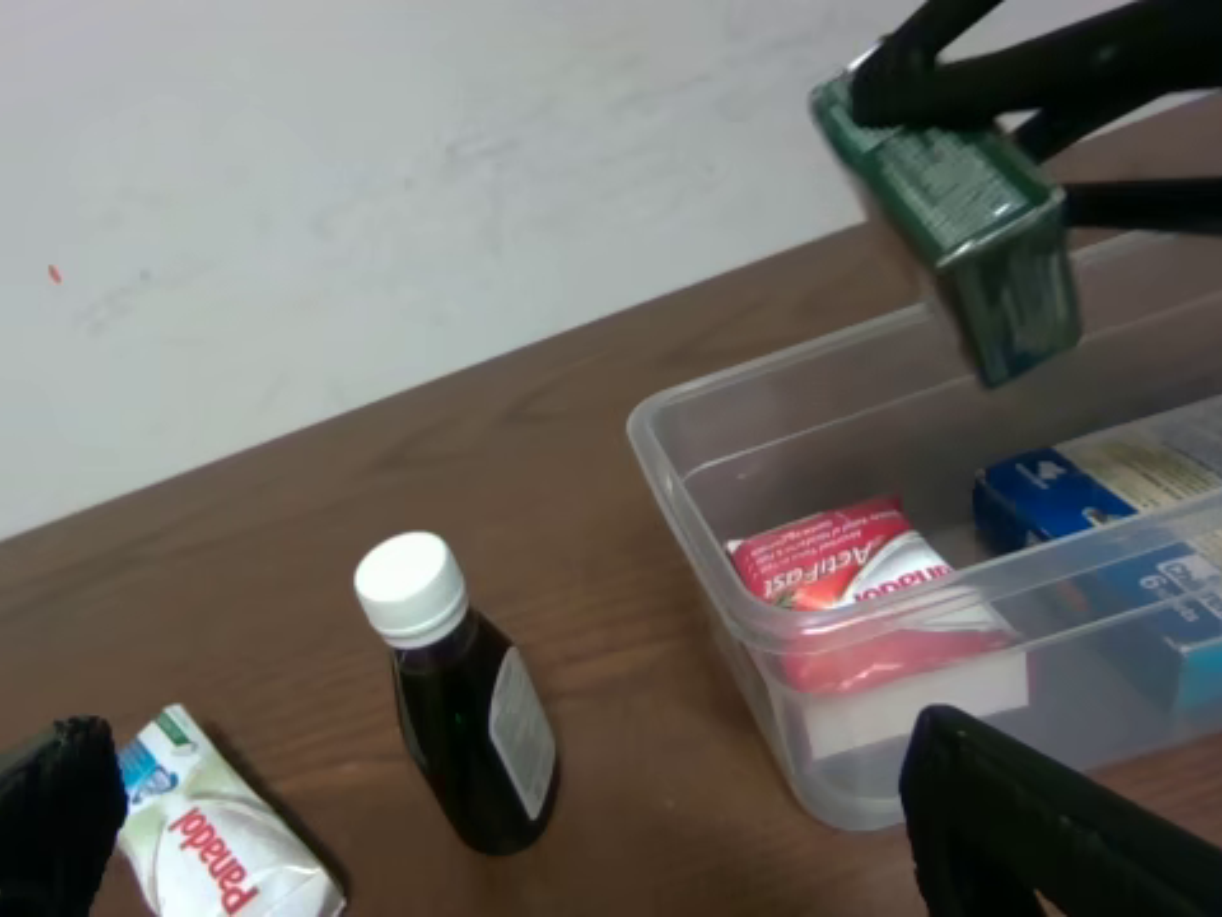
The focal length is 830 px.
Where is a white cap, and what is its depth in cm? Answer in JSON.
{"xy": [411, 576], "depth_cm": 23.8}
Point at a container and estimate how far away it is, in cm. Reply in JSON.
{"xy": [851, 419], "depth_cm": 31.4}
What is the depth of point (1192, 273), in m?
0.30
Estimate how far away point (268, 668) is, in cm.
40.4
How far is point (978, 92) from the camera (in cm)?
16.6
